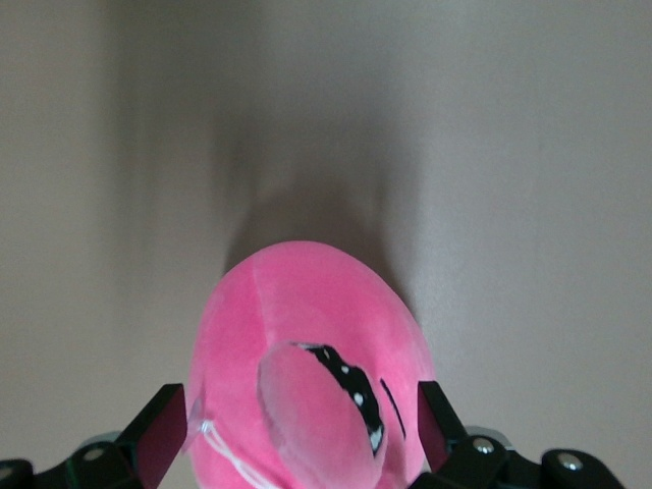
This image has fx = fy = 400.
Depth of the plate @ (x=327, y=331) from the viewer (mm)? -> Plate not visible
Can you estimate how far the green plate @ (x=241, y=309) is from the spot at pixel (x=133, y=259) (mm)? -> No green plate in view
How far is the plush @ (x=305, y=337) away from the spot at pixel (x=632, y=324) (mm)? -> 262
